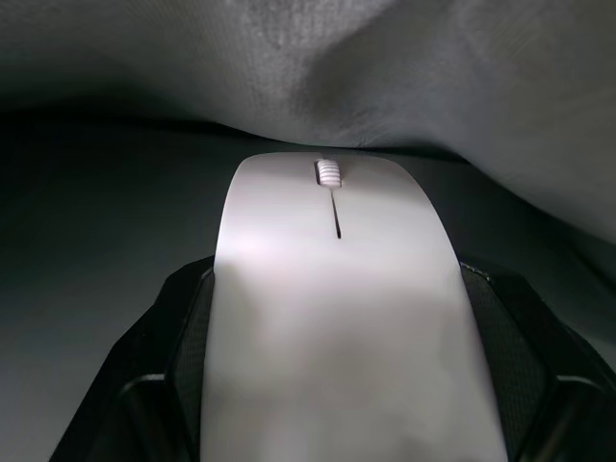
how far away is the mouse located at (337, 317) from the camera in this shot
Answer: About 7.7 centimetres from the camera.
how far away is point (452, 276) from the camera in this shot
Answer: About 8.6 centimetres from the camera.
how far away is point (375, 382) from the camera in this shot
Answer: About 7.1 centimetres from the camera.
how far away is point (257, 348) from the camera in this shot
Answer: About 7.1 centimetres from the camera.
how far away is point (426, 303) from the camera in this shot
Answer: About 8.1 centimetres from the camera.
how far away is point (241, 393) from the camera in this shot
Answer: About 6.8 centimetres from the camera.
